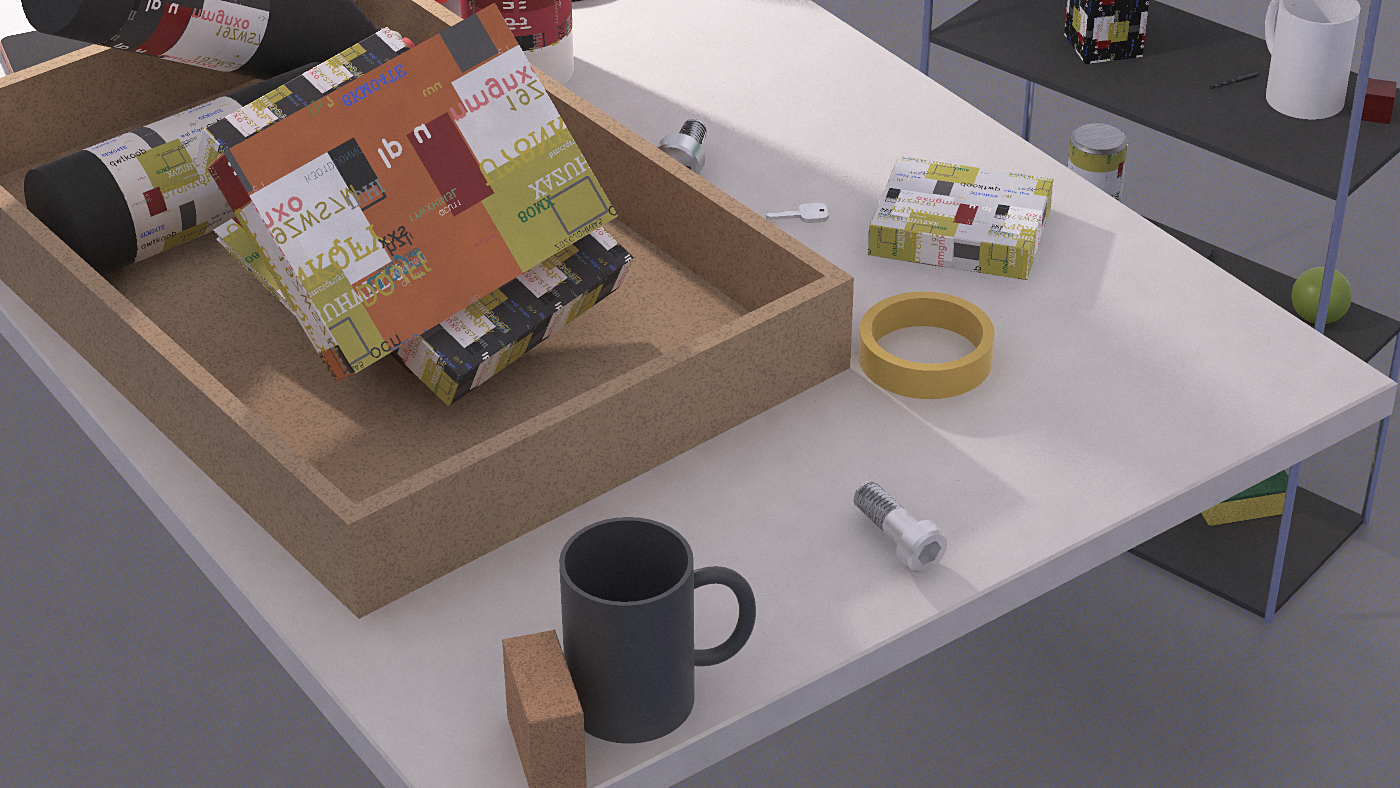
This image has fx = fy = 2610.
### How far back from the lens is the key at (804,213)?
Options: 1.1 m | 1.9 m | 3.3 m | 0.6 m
1.9 m

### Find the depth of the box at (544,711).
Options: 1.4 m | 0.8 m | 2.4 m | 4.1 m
1.4 m

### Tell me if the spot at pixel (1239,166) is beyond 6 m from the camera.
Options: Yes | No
No

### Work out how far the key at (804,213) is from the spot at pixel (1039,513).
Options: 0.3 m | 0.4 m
0.4 m

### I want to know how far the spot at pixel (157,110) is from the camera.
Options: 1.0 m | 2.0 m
2.0 m

